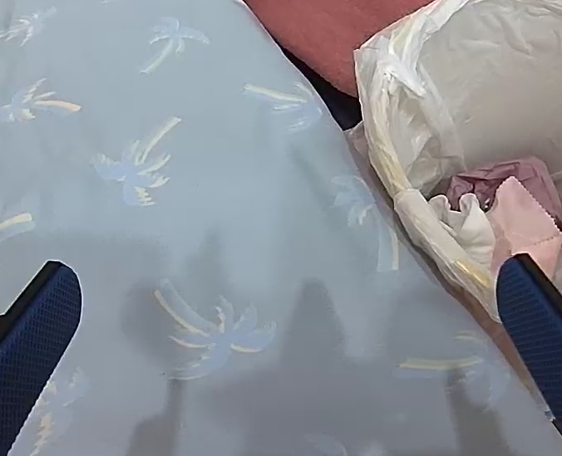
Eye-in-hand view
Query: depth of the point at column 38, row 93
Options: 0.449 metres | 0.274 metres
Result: 0.274 metres
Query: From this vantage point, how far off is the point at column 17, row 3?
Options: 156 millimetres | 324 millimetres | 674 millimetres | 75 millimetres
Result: 324 millimetres
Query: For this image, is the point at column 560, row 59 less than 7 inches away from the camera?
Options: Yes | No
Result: No
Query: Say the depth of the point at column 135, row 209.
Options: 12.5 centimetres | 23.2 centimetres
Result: 23.2 centimetres
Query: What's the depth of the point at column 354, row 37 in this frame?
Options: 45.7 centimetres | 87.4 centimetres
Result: 45.7 centimetres
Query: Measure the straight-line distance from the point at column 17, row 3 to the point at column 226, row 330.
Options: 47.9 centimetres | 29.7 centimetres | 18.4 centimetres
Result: 29.7 centimetres
